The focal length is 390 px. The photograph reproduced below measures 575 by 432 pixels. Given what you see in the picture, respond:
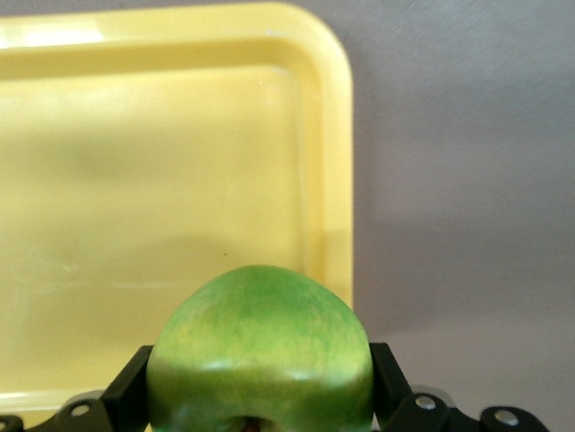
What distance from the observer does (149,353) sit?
0.14m

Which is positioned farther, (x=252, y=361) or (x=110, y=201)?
(x=110, y=201)

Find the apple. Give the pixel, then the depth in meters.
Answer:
(260,366), 0.113 meters

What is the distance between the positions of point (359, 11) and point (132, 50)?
0.354 ft

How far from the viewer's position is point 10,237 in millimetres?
217

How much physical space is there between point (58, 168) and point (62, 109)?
0.102 ft

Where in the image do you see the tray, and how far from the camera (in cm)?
[120, 173], 20.4 cm

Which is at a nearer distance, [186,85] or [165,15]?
[165,15]

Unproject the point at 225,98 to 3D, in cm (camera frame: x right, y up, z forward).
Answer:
(-3.1, 5.8, 19.1)

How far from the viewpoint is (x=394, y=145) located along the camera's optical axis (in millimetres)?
206

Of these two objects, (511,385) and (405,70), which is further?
(511,385)

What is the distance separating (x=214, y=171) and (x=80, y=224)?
8.2cm

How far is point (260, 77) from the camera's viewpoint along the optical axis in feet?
0.61

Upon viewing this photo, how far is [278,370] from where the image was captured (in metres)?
0.11

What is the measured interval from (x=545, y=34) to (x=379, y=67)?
84mm

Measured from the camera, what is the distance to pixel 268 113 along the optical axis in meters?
0.19

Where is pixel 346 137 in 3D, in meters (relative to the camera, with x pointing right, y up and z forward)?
(0.026, 0.035, 0.172)

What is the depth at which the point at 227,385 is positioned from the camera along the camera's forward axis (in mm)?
112

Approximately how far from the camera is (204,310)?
0.13 metres
